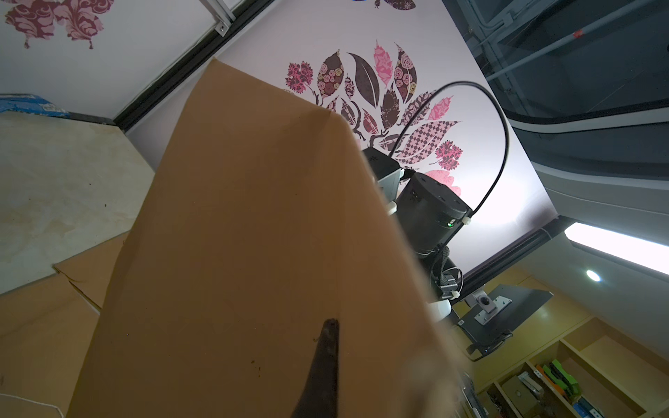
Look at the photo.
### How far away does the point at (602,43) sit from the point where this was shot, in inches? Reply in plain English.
Relative to the camera, the point at (602,43) sits at a depth of 75.6 inches.

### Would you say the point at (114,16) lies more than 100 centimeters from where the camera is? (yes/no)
no

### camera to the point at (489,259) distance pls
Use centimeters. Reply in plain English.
From where the picture was taken, the point at (489,259) is about 77.5 centimeters away.

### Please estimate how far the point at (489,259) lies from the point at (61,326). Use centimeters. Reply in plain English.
As the crow flies, the point at (489,259) to the point at (61,326) is 99.7 centimeters.

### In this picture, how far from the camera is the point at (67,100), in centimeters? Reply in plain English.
The point at (67,100) sits 53.5 centimeters from the camera.

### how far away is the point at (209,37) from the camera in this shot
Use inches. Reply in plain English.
Along the camera's viewing axis, the point at (209,37) is 25.9 inches out.

